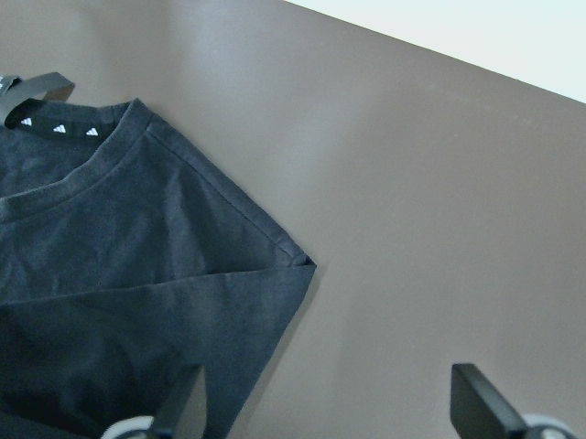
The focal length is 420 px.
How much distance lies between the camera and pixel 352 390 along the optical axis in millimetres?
234

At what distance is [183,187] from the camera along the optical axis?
0.273 meters

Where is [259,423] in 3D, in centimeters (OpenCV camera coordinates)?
(-1.8, 10.9, 22.3)

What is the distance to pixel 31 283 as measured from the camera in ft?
0.783

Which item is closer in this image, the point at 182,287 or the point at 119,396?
the point at 119,396

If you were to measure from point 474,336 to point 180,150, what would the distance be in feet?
0.708

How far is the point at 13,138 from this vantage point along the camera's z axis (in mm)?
281

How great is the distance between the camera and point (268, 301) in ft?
0.812

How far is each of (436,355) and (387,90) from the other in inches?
7.18

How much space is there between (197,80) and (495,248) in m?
0.236

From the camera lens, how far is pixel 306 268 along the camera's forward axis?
257mm

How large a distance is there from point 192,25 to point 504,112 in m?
0.237

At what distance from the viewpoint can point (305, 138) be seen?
11.60 inches

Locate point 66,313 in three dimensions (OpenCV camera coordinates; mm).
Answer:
(-124, 52, 231)

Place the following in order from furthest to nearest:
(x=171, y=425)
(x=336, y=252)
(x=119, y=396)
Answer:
(x=336, y=252)
(x=119, y=396)
(x=171, y=425)

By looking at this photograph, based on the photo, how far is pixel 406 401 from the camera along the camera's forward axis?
9.18 inches

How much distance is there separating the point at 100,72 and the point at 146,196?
11.1cm

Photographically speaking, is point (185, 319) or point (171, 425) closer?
point (171, 425)

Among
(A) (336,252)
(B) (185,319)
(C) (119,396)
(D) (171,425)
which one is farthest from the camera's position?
(A) (336,252)

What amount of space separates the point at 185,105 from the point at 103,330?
0.161 metres

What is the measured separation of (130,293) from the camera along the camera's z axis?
241 millimetres

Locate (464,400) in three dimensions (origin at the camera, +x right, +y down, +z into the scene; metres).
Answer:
(0.049, 0.053, 0.122)
